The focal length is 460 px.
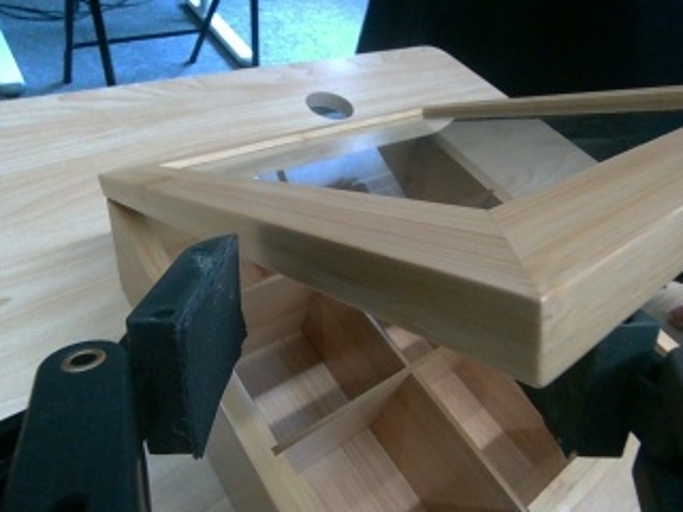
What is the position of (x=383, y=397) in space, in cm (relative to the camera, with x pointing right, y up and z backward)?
(1.9, -6.5, -21.3)

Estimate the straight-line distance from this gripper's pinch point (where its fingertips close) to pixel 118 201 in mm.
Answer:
161

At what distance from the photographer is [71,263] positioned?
11.06 inches

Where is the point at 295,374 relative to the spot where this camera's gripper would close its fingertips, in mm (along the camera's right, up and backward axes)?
(-32, -60, -150)

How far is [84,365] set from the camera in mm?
66

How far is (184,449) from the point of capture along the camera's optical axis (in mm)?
74

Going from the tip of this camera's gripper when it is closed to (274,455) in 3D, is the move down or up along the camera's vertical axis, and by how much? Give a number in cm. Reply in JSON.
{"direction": "down", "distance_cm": 6.5}

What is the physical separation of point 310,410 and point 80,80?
1.457 m

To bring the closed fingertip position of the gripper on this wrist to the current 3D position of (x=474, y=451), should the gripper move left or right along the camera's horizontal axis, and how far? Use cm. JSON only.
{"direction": "right", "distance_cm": 4.8}

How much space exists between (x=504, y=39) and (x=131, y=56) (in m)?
1.166

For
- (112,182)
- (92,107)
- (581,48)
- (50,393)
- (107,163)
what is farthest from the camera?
(581,48)

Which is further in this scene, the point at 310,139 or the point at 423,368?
the point at 310,139

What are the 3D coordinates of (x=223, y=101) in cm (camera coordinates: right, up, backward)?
(-11.2, 14.6, -43.3)

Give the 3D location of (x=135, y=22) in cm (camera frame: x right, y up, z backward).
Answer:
(-72.6, 82.3, -159.9)

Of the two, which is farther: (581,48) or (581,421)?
(581,48)

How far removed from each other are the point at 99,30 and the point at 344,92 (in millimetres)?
815

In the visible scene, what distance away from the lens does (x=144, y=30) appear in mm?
1567

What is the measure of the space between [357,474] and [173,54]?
1.649 metres

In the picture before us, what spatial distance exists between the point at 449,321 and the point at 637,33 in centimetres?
132.8

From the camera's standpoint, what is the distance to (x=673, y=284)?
15.89 inches

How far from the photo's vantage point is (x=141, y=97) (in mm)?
407

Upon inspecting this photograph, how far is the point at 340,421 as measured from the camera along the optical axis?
0.195m

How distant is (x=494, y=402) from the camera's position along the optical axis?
0.271 m

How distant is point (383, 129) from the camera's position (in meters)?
0.343

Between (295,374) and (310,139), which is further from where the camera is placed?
(310,139)

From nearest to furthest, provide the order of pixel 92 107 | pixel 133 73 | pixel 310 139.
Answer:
pixel 310 139
pixel 92 107
pixel 133 73

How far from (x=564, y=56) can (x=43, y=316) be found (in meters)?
1.348
